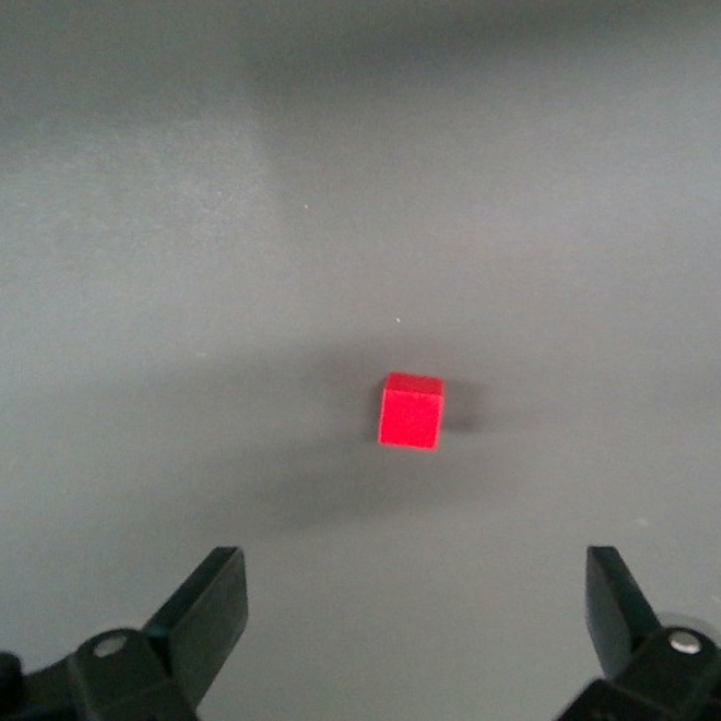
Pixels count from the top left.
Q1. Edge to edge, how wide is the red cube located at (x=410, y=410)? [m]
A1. roughly 0.036 m

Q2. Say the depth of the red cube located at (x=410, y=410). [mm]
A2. roughly 342 mm

